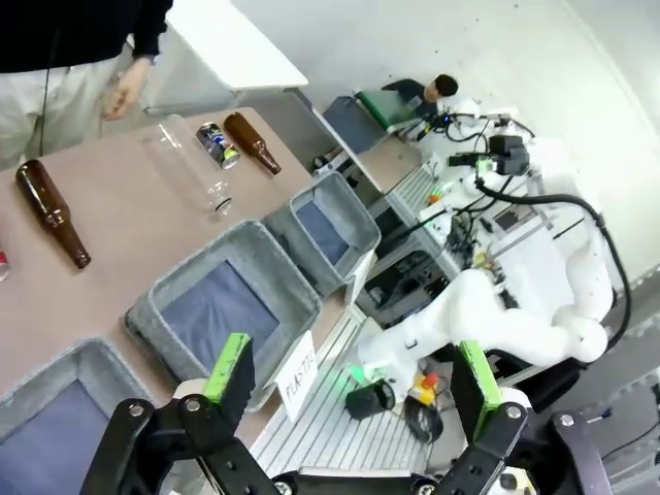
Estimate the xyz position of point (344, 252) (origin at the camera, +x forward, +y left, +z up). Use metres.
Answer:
(0.985, -0.040, 0.002)

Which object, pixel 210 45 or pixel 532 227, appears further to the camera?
pixel 532 227

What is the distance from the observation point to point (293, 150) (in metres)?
2.791

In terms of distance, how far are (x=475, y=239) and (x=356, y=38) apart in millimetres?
2388

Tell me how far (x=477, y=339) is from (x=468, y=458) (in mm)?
768

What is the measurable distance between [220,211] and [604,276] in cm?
85.7

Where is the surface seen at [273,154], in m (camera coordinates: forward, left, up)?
(1.005, 0.155, 0.274)

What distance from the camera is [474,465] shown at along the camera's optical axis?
74 millimetres

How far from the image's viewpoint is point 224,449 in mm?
82

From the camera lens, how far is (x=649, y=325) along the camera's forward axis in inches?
92.67

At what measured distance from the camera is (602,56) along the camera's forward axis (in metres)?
2.467

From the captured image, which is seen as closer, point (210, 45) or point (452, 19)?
point (210, 45)

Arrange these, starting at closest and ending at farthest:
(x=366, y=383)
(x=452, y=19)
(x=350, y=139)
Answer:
(x=366, y=383), (x=350, y=139), (x=452, y=19)

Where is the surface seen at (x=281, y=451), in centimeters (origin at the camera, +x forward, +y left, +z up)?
(69.5, 10.1, -41.0)

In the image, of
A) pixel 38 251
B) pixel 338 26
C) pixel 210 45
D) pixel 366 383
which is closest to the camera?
pixel 38 251

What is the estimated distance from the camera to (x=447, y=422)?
3.571ft

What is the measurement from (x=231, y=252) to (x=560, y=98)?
348.5 cm

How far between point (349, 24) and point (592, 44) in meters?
2.419

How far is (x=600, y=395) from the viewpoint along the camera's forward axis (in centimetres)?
223.5

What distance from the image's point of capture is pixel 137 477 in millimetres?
77

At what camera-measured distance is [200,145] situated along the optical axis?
812 mm

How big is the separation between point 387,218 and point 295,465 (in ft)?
5.057

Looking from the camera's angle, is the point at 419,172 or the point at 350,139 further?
the point at 419,172
